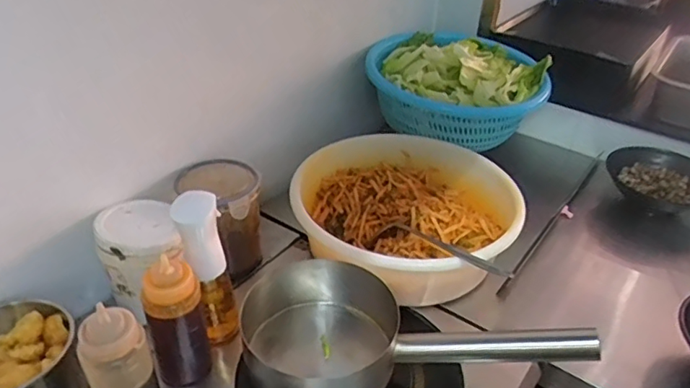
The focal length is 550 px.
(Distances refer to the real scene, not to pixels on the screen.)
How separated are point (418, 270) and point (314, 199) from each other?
0.289 m

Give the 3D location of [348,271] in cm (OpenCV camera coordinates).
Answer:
(0.5, 11.4, 80.3)

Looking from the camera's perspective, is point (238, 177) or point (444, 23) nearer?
point (238, 177)

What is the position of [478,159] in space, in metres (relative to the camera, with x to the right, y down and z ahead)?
(0.248, -0.065, 1.014)

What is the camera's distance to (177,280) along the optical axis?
64.3 centimetres

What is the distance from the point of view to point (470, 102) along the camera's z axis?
1.045m

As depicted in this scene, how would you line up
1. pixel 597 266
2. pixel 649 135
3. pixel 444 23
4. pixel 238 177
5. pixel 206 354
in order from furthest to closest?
pixel 444 23, pixel 649 135, pixel 597 266, pixel 238 177, pixel 206 354

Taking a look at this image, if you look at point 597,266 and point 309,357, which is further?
point 597,266

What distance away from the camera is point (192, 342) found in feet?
2.297

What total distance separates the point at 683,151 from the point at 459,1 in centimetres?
60.6

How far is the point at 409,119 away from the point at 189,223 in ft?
1.815

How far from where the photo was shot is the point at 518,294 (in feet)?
2.990

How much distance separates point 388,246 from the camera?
2.957ft

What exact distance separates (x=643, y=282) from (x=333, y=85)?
2.790ft

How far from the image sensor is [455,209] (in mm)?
920

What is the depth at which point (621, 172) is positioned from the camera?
113.8 cm

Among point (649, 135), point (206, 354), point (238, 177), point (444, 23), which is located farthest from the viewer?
point (444, 23)

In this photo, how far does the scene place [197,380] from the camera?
29.07 inches

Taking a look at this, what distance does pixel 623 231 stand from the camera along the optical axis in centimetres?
108.7

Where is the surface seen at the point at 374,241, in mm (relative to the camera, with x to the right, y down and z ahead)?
(51, 80, 930)

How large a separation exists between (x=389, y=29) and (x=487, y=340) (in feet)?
3.601

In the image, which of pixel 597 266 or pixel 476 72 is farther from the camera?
pixel 476 72

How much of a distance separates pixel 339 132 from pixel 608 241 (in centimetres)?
72.8
